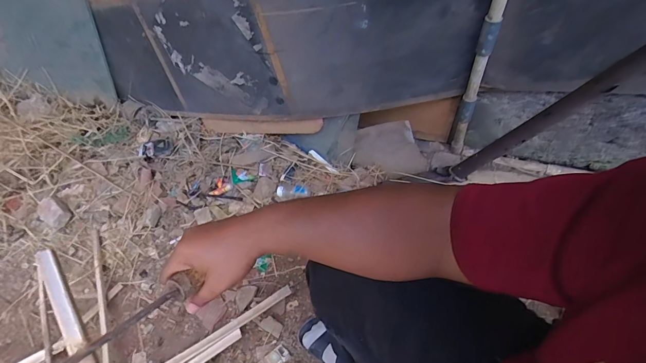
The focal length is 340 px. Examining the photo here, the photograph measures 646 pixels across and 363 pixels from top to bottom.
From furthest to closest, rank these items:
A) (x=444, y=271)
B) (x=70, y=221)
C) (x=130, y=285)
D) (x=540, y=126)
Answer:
1. (x=70, y=221)
2. (x=130, y=285)
3. (x=540, y=126)
4. (x=444, y=271)

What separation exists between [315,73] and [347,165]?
0.957 feet

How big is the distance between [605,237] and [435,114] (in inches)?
31.43

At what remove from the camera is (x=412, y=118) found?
1013 millimetres

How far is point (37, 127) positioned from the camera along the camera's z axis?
3.886 ft

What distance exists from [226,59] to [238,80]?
0.204 ft

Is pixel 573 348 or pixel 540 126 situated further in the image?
pixel 540 126

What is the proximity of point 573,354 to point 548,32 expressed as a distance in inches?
30.75

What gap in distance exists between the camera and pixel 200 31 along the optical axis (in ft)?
2.959

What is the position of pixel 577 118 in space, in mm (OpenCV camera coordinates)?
(683, -169, 913)

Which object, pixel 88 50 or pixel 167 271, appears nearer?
pixel 167 271

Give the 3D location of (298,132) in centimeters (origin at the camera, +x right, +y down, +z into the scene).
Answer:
(-7.7, -15.1, 104.7)

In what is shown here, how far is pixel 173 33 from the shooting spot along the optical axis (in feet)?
3.169

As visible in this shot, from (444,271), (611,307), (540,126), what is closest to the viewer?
(611,307)

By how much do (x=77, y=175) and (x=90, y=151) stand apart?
95 mm

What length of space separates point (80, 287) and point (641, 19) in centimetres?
150.8

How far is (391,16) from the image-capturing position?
740mm

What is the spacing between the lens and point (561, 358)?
0.273m

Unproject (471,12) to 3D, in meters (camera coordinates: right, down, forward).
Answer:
(0.349, -0.397, 0.798)

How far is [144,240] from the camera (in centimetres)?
99.2

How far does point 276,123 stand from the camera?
1035mm

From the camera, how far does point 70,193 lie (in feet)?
3.596

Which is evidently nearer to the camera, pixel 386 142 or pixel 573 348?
pixel 573 348
